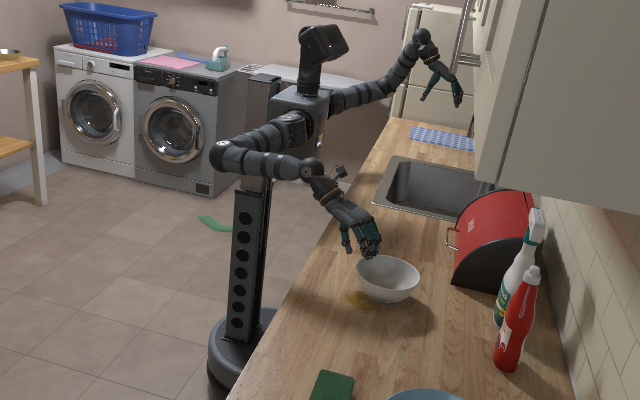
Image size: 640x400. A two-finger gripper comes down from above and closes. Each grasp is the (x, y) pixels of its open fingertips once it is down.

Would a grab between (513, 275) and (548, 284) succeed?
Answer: Yes

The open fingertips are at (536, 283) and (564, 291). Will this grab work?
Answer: No

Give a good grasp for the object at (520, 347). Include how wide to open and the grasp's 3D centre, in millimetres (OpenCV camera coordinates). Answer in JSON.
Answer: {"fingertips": [[512, 278], [549, 288]], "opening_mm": 68, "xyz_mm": [398, 157, 1023]}

